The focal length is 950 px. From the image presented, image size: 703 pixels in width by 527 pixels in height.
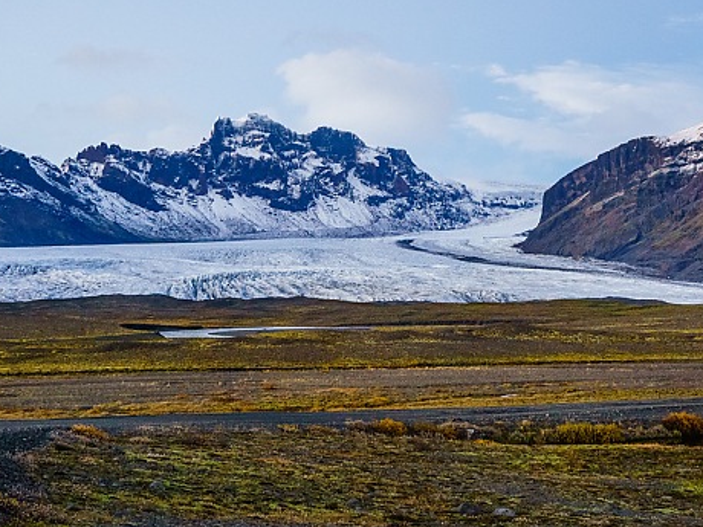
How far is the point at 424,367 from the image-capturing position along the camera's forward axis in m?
79.2

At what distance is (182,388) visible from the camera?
62.5m

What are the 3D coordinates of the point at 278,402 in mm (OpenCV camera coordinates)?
(-4132, 7947, 53929)

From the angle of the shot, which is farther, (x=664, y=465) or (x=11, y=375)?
(x=11, y=375)

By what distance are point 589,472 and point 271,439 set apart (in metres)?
12.0

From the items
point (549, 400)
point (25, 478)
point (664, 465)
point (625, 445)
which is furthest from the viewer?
point (549, 400)

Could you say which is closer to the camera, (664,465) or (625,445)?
(664,465)

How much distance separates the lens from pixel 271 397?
56346 millimetres

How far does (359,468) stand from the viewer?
2921 cm

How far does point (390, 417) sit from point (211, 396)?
14618mm

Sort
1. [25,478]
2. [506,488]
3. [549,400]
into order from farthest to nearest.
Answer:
[549,400] > [506,488] > [25,478]

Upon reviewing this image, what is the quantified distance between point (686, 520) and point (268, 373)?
181 ft

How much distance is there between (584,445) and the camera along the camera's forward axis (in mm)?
39153

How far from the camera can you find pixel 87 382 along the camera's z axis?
67.4m

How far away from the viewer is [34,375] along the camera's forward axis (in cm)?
7410

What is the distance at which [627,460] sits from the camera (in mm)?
33662

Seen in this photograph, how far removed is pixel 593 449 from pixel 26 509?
78.9 ft

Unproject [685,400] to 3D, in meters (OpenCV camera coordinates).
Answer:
(19.20, 7.92, 53.98)

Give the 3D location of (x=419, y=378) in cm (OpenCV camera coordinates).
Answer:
(500, 844, 6932)

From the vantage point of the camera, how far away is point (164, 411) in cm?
4994

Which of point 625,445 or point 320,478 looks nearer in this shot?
point 320,478

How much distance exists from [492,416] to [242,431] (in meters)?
14.4

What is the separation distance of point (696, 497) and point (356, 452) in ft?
38.8
